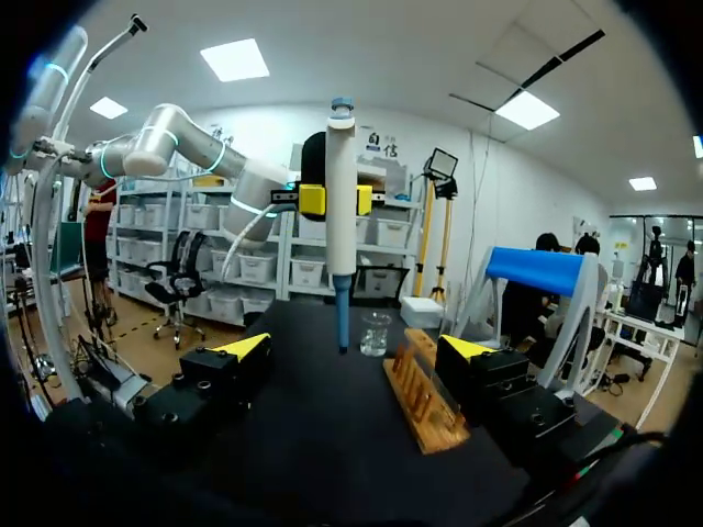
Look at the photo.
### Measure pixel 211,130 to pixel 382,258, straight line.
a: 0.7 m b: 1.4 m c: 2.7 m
c

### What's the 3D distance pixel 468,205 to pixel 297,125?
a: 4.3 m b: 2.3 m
b

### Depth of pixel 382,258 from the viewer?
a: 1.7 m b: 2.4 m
b

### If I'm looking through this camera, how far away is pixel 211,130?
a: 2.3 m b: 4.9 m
a

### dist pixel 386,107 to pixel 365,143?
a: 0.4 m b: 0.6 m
b

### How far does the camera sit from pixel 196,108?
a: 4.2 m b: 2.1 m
b

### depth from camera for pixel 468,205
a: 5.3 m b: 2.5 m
b

